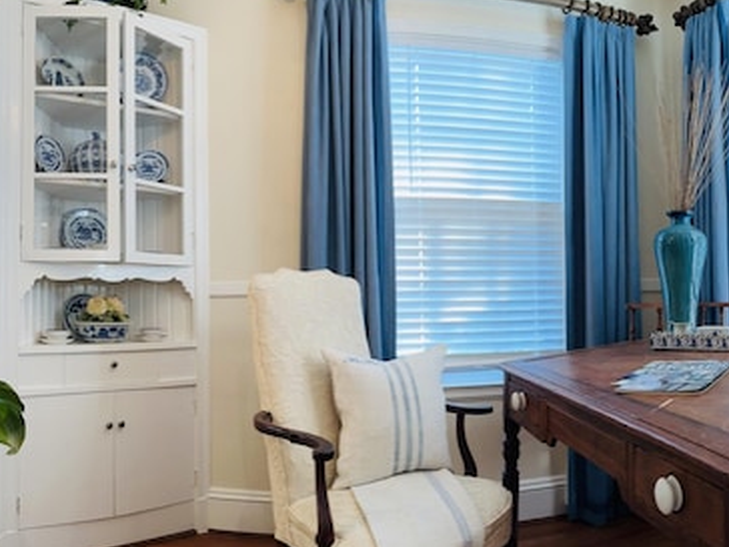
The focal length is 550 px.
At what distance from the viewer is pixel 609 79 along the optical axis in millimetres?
2472

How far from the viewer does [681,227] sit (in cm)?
191

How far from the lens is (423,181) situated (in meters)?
2.53

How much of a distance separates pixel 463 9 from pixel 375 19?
1.54 feet

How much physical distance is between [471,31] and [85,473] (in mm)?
2509

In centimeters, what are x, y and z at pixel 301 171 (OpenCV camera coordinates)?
(-26, -45, 244)

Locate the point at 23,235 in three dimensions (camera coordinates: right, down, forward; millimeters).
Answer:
(-1282, -145, 2219)

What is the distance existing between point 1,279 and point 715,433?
7.69ft

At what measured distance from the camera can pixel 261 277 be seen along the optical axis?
188 centimetres

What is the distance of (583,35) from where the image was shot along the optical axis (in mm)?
2461

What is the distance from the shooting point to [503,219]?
2.58m

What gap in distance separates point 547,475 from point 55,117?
2.70m

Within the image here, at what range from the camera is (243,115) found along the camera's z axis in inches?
98.3

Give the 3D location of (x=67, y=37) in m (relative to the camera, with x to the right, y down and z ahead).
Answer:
(-1.22, -0.98, 2.41)

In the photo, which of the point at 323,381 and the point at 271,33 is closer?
the point at 323,381

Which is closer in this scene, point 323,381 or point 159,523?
point 323,381

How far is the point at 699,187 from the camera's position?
2.24 metres

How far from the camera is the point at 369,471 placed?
1672mm

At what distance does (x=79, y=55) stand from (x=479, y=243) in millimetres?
1951

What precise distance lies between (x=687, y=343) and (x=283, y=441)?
1.41 metres
